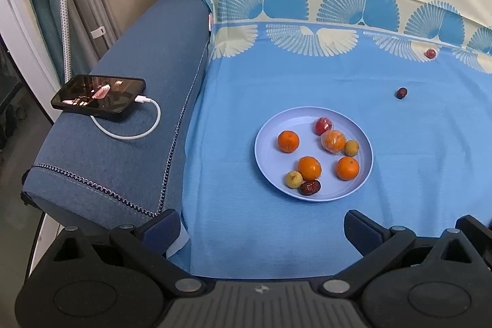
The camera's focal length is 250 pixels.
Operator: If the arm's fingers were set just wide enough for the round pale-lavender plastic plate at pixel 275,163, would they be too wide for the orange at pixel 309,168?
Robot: yes
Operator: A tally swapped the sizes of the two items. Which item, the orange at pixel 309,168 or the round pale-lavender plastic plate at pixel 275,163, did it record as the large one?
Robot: the orange
